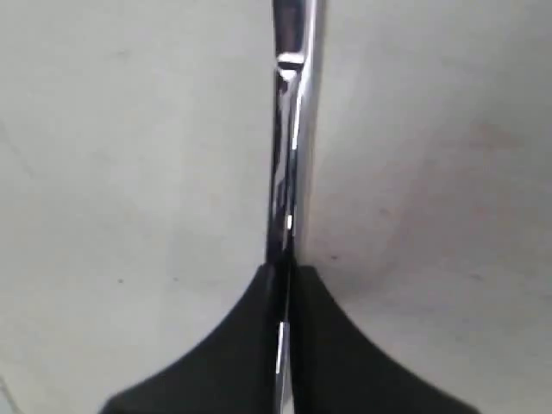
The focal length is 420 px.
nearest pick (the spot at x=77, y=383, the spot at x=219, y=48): The spot at x=219, y=48.
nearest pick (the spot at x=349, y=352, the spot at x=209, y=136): The spot at x=349, y=352.
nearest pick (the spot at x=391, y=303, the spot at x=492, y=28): The spot at x=492, y=28.
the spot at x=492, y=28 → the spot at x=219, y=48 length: 63 millimeters.
